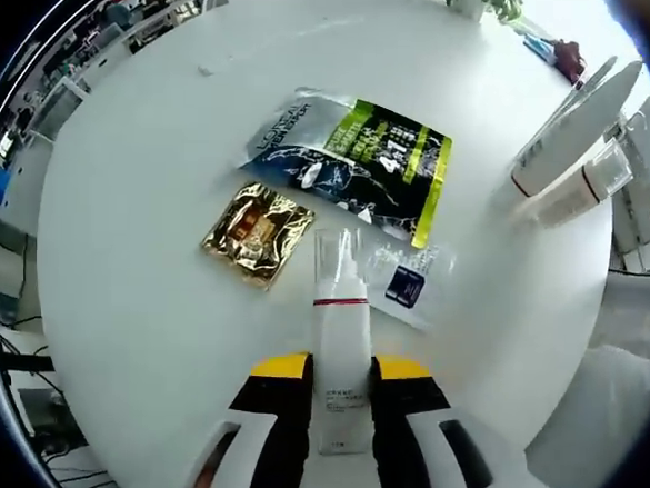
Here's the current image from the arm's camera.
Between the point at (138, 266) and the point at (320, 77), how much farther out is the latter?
Something like 2.3 in.
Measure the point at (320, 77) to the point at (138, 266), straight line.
Somewhere around 10.4 in.
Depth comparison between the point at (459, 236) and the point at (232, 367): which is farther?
The point at (459, 236).
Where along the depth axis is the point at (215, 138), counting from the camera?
Looks like 7.5 in.
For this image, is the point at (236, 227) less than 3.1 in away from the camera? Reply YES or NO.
NO.
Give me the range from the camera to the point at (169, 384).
It's roughly 5.0 in from the lens.
